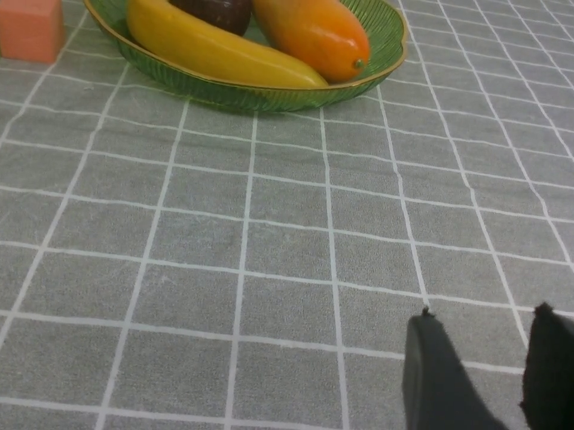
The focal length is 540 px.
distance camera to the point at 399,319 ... 264 millimetres
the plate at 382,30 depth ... 450 millimetres
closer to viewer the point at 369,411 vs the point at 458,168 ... the point at 369,411
